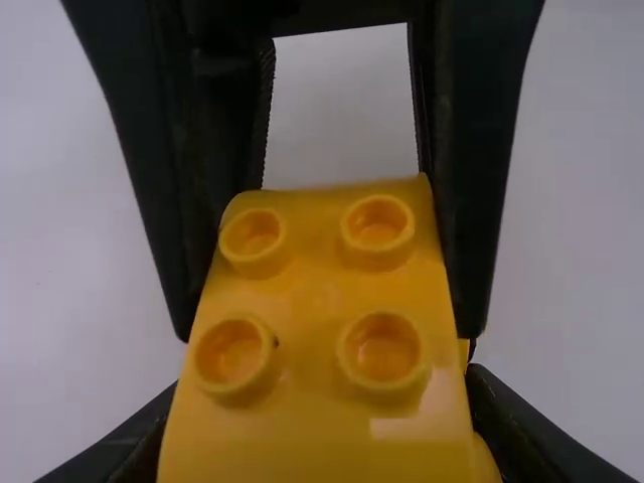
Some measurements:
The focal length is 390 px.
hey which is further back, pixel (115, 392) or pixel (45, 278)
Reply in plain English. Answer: That's pixel (45, 278).
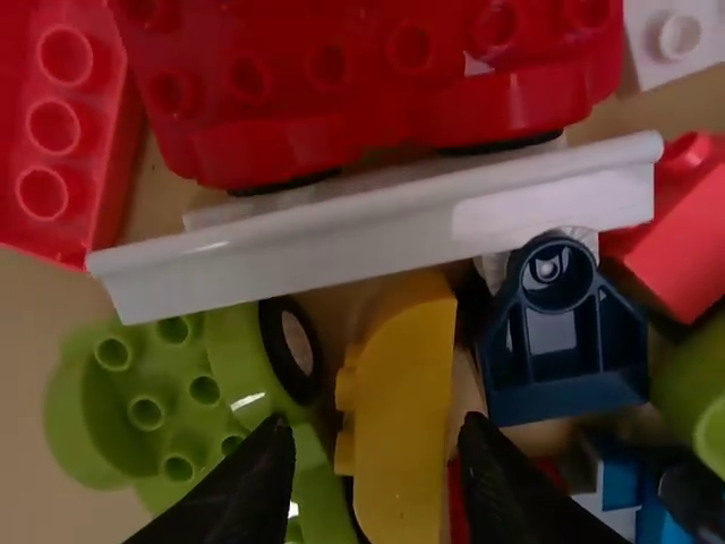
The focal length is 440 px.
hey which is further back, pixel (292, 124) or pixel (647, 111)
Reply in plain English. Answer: That's pixel (647, 111).
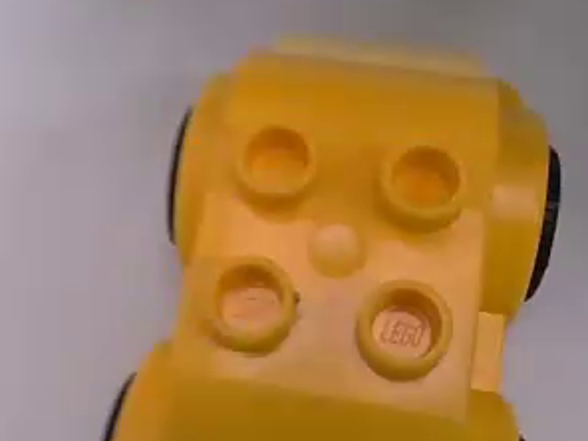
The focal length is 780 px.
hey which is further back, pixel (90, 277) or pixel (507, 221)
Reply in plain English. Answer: That's pixel (90, 277).
